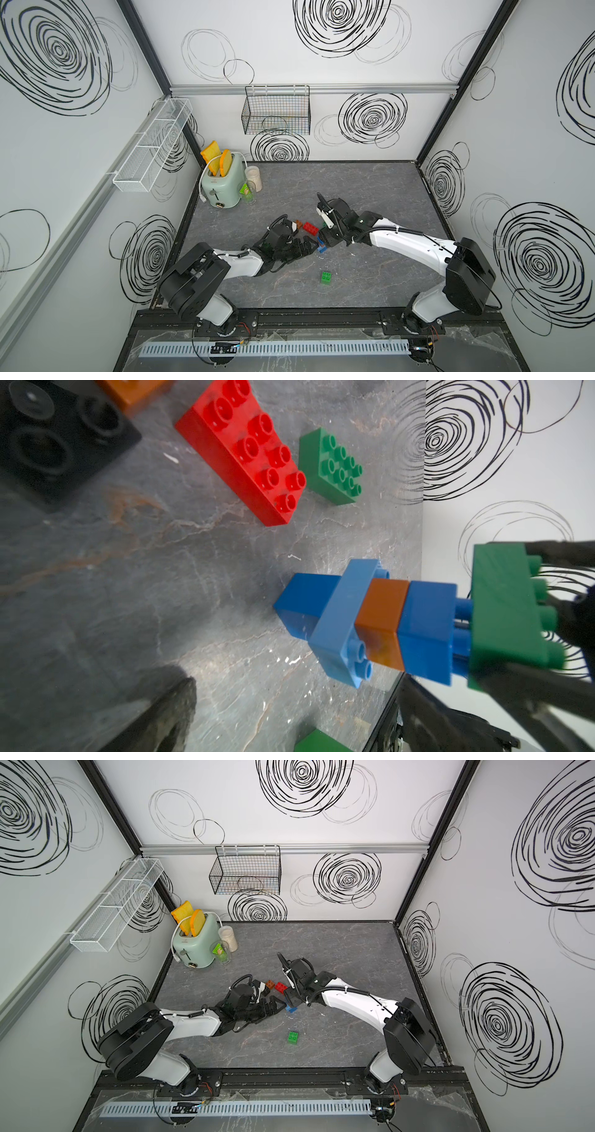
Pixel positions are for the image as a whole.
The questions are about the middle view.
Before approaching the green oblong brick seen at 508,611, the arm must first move 8.4 centimetres right and 3.7 centimetres up.
